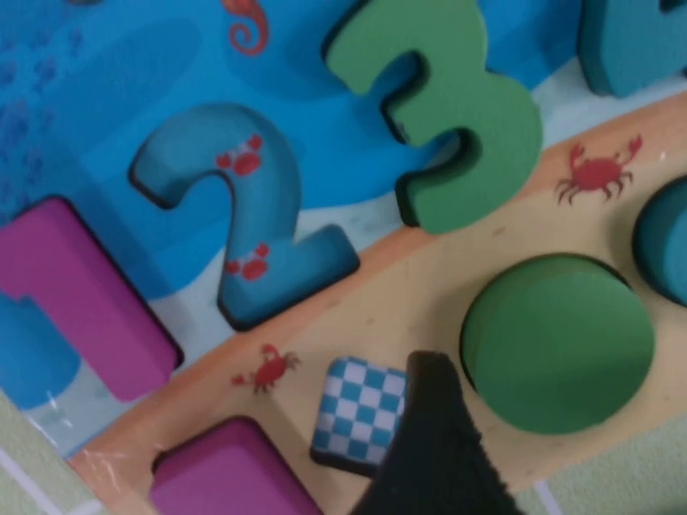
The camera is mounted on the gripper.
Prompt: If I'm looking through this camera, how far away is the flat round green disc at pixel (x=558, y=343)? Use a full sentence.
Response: The distance between the lens and the flat round green disc at pixel (x=558, y=343) is 12 cm.

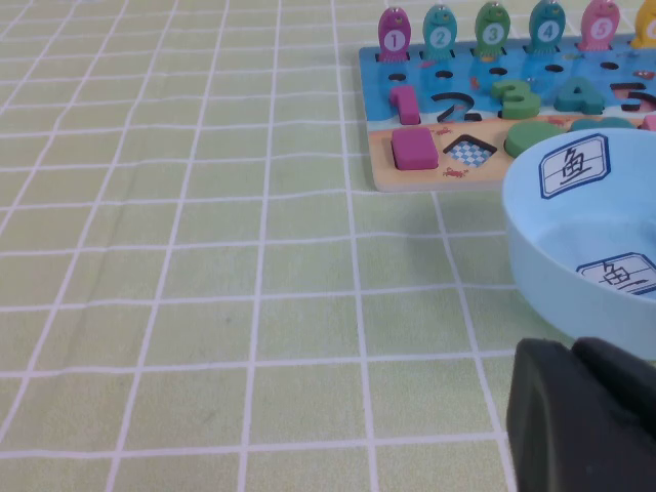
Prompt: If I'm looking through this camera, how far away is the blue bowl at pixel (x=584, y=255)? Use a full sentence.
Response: The distance between the lens and the blue bowl at pixel (x=584, y=255) is 31 cm.

